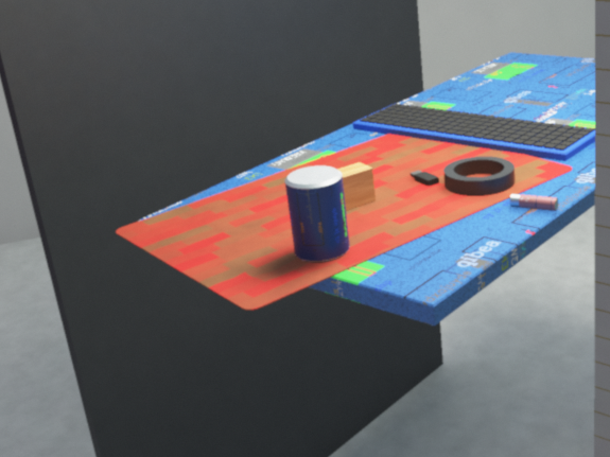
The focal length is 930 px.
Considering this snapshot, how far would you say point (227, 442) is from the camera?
2.070 m

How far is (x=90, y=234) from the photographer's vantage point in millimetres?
1701

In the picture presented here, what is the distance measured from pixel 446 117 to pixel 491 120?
88 mm

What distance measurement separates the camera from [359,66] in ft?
7.088

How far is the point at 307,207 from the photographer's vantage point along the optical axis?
118.2 centimetres

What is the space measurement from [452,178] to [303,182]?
0.961 feet

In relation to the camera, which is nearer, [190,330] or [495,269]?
[495,269]

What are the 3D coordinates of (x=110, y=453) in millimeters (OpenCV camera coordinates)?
(-374, 435, 1831)

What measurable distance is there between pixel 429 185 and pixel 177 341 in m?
0.725

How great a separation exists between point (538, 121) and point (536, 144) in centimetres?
12.3

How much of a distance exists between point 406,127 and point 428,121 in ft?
0.144

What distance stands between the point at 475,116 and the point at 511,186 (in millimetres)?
321

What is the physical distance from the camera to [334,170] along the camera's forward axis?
3.967 feet

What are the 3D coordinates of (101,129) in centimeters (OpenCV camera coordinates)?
(-36.0, -17.5, 167.5)

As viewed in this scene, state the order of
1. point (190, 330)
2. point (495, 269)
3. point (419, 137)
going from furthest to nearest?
1. point (190, 330)
2. point (419, 137)
3. point (495, 269)

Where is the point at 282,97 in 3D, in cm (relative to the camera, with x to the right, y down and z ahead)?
(-4.7, -28.0, 199.5)

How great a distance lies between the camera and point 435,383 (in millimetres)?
2597

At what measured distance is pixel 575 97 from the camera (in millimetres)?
1759

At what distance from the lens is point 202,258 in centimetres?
127.5

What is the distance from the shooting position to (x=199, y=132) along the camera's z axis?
6.049 feet

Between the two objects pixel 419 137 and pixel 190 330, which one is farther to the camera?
pixel 190 330

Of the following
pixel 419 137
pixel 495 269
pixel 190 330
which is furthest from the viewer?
pixel 190 330
